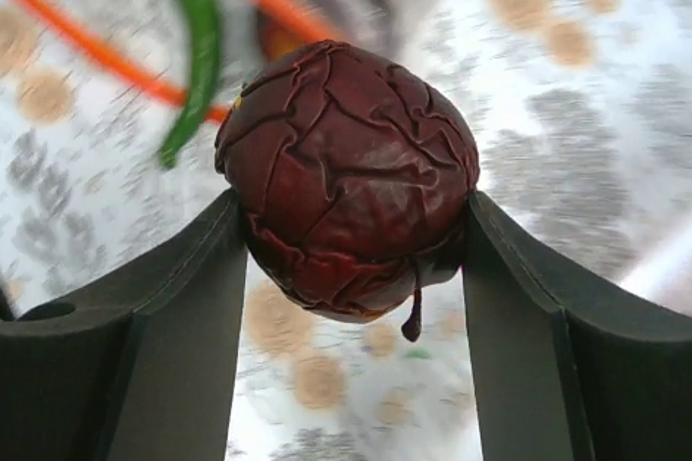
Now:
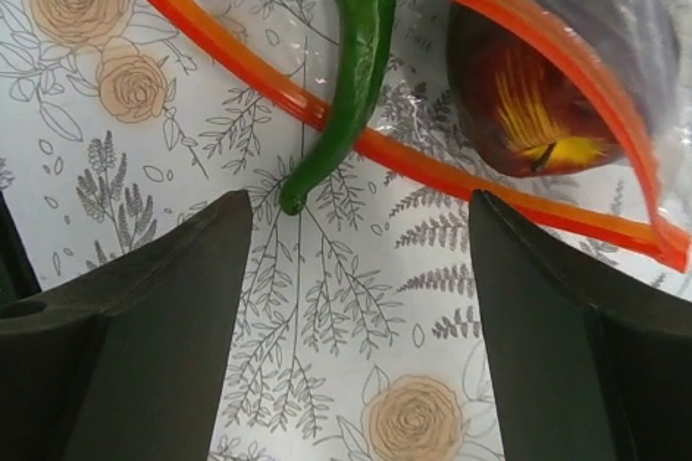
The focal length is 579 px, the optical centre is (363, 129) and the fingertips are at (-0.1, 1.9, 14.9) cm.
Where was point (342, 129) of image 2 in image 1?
[195, 106]
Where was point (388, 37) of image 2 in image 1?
[218, 39]
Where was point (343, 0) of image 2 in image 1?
[190, 22]
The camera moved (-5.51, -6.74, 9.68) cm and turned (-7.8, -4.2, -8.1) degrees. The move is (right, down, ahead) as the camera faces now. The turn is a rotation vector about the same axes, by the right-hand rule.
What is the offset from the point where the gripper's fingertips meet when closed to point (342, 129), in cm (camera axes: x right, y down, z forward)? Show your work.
Same point in image 1: (195, 106)
Lens distortion: small
Corrected for the turn = (195, 106) rotated by (7.8, 4.2, 8.1) degrees = (248, 7)
Disparity in y = 7 - 129 = -122 px
Pixels from centre = 7 - 129 = -122 px
Depth = (focal length * move down - pixels from centre * move ahead) / disparity = (579 * (-6.74) - (-122) * 9.68) / (-122) = (-3902.46 - (-1180.96)) / (-122) = -2721.5 / (-122) = 22.3 cm
Right of the camera = (x - centre x) * depth / focal length = (342 - 363) * 22.3 / 579 = -0.8 cm
Down from the camera = (y - centre y) * depth / focal length = (129 - 129) * 22.3 / 579 = 0.0 cm
Offset = (right, down, depth) - fingertips = (-0.8, 0.0, 22.3) - (-0.1, 1.9, 14.9) = (-0.7, -1.9, 7.4) cm
Between the fingers? no
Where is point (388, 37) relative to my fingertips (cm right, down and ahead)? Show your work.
Same point in image 1: (218, 39)
Lens distortion: small
Corrected for the turn = (218, 39) rotated by (7.8, 4.2, 8.1) degrees = (278, -59)
Disparity in x = 278 - 388 = -110 px
Pixels from centre = 278 - 363 = -85 px
Depth = (focal length * move right - pixels from centre * move ahead) / disparity = (579 * (-5.51) - (-85) * 9.68) / (-110) = (-3190.29 - (-822.8)) / (-110) = -2367.49 / (-110) = 21.5 cm
Right of the camera = (x - centre x) * depth / focal length = (388 - 363) * 21.5 / 579 = 0.9 cm
Down from the camera = (y - centre y) * depth / focal length = (37 - 129) * 21.5 / 579 = -3.4 cm
Offset = (right, down, depth) - fingertips = (0.9, -3.4, 21.5) - (-0.1, 1.9, 14.9) = (1.0, -5.3, 6.6) cm
Between the fingers? no
